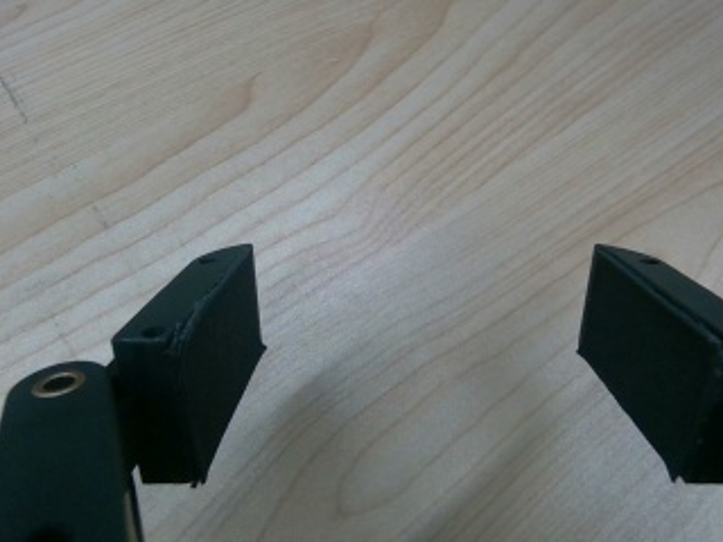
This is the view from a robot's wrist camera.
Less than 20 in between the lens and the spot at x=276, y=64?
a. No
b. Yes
b. Yes

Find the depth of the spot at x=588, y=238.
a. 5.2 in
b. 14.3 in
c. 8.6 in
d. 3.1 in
a. 5.2 in

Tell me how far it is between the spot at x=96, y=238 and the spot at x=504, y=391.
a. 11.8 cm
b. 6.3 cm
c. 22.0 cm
a. 11.8 cm

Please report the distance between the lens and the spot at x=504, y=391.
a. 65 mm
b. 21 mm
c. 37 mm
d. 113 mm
d. 113 mm

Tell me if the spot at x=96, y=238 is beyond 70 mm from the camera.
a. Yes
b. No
a. Yes

